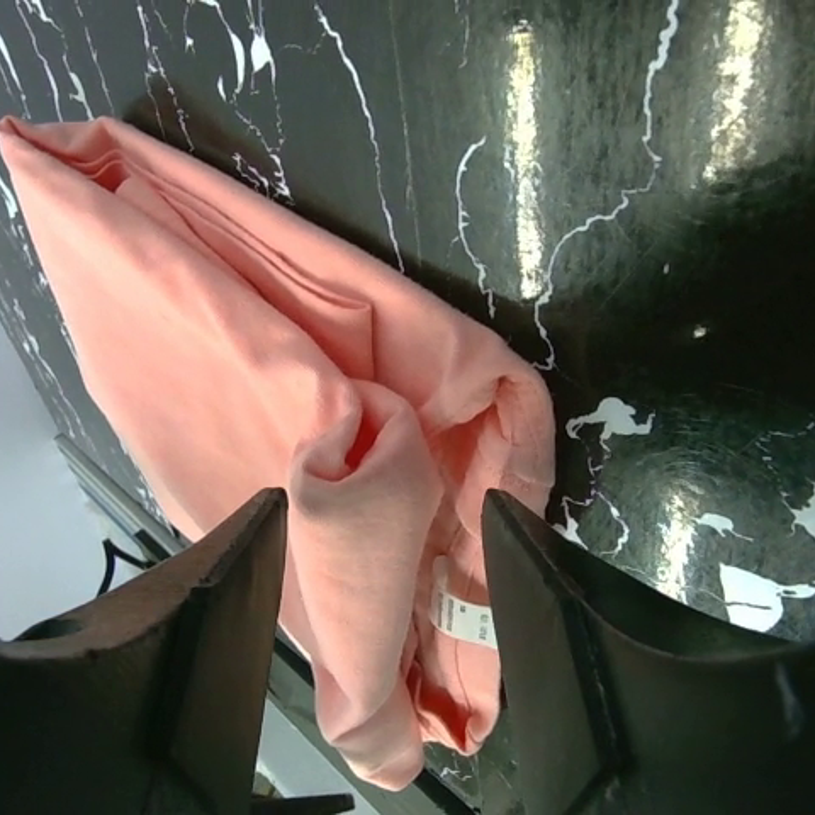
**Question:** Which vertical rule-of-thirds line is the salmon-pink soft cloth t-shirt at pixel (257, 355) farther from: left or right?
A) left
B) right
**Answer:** B)

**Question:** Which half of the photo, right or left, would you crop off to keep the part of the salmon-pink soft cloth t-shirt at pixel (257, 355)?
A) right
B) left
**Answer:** A)

